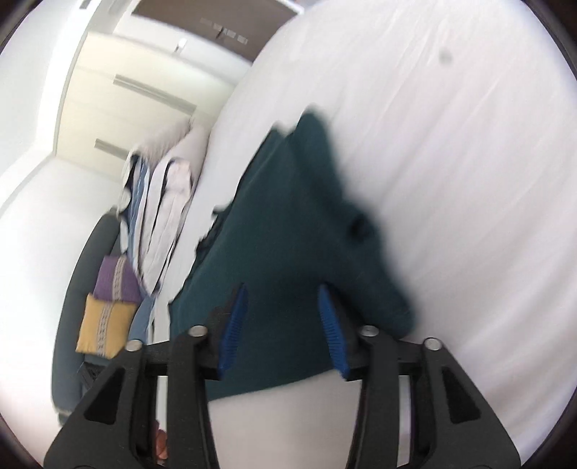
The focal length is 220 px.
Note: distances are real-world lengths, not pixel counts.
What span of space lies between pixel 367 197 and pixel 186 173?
626 mm

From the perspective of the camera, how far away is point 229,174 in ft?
1.28

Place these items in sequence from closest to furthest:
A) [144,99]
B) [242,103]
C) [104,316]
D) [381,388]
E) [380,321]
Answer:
1. [381,388]
2. [380,321]
3. [242,103]
4. [104,316]
5. [144,99]

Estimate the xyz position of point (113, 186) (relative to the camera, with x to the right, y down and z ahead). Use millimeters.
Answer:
(-2067, -590, 2006)

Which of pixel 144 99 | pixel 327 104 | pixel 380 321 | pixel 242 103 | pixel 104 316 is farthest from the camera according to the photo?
pixel 144 99

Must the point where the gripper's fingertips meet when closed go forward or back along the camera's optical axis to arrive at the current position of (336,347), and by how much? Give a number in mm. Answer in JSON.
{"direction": "back", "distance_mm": 54}

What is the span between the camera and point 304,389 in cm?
11.3

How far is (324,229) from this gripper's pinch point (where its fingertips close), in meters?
0.04

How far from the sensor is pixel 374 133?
12.5 centimetres

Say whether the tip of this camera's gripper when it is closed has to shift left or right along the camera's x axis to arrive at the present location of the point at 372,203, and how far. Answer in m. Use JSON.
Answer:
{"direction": "right", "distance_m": 0.047}

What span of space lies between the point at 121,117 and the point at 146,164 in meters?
1.85

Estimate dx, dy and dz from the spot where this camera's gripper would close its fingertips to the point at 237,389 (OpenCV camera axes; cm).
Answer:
(-4.4, 9.8, 2.8)

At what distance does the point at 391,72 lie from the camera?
121 millimetres

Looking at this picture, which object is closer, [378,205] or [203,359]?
[203,359]

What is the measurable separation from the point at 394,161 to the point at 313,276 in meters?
0.08

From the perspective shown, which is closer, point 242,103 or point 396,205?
point 396,205

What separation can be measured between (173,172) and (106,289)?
3.844 ft

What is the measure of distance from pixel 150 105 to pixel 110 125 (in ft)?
1.77

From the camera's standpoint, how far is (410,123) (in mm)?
103

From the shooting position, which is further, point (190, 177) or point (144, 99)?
point (144, 99)

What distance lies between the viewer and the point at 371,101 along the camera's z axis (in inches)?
5.22

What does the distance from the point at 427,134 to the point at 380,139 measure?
33 millimetres

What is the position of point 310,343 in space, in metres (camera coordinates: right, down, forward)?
(0.013, 0.062, 0.118)

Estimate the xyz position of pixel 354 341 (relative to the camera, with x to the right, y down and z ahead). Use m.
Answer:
(0.025, 0.039, 0.073)

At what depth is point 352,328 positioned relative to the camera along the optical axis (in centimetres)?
7.9

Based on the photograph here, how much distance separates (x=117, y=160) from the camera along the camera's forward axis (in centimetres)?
189.4

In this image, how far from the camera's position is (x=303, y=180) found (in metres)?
0.15
